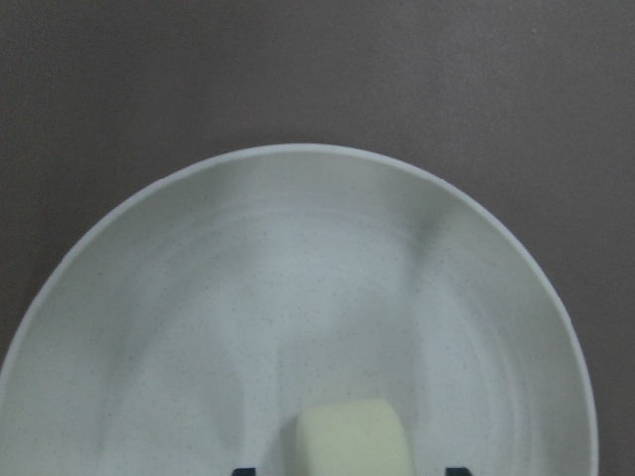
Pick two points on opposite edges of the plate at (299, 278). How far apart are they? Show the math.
True span ~ 18.0 cm
Opposite edges: (28, 309), (565, 309)
Span in the image = 565 - 28 = 537 px
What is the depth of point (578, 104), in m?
0.200
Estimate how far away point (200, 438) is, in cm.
16.8
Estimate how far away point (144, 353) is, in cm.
16.8
